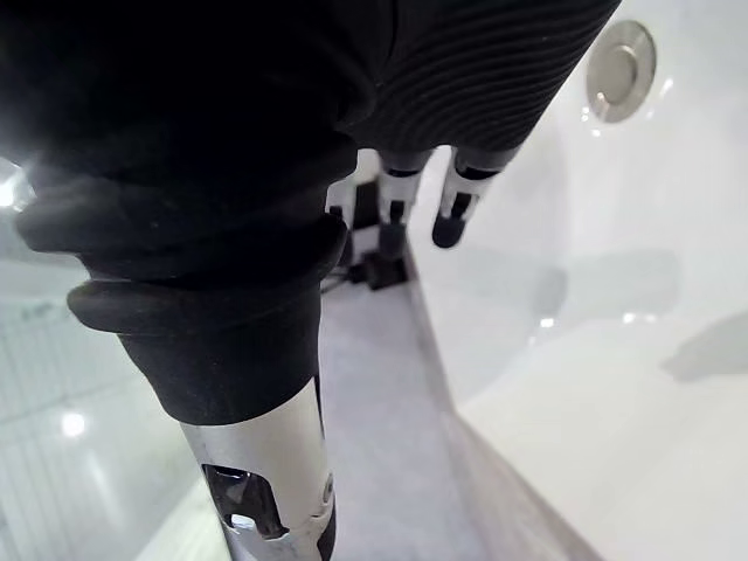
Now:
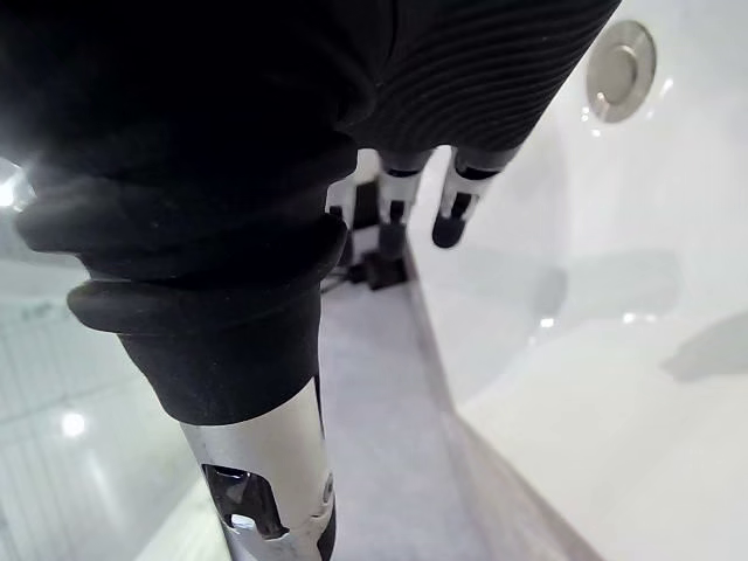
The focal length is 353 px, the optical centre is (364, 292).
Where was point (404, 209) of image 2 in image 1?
on the gripper
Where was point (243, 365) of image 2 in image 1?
on the gripper
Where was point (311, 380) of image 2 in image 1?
on the gripper
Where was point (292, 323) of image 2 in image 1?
on the gripper
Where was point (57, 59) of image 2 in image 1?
on the gripper
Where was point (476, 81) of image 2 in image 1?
on the gripper
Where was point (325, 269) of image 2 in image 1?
on the gripper
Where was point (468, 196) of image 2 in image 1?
on the gripper
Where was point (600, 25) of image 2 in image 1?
on the gripper
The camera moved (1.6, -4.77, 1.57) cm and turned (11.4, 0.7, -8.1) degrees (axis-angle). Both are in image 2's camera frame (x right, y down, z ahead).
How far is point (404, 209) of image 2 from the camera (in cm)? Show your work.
Same point in image 1: it moves with the camera, so can't triangulate
Depth by eye: about 18.3 cm
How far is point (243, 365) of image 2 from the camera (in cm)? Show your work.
Same point in image 1: it moves with the camera, so can't triangulate
Depth by eye: about 6.2 cm
